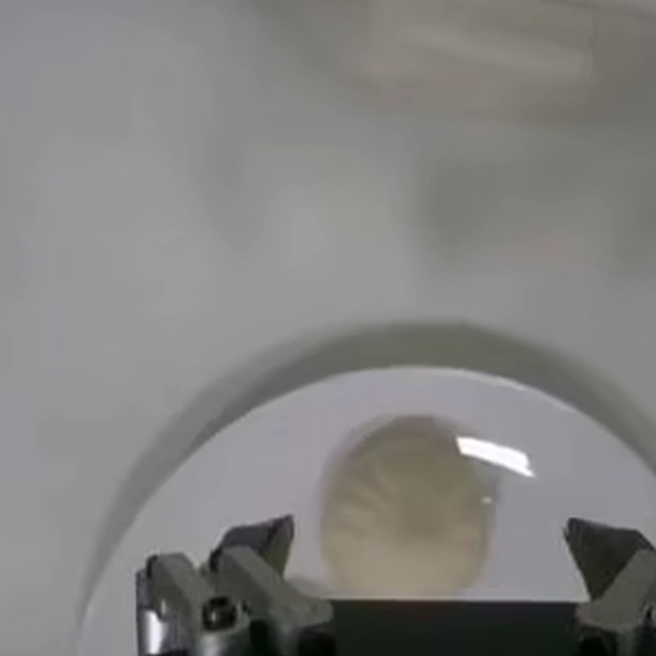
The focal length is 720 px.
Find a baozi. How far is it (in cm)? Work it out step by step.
Position in the image: (406, 505)
Endpoints: (325, 507), (490, 507)
Apparent span = 490 − 325 = 165 px
Actual span ≈ 8.0 cm
Depth = focal length × actual span ÷ apparent span = 720 × 8.0 ÷ 165 = 34.9 cm
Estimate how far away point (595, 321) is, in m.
0.373
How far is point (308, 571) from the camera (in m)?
0.345
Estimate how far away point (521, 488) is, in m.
0.354
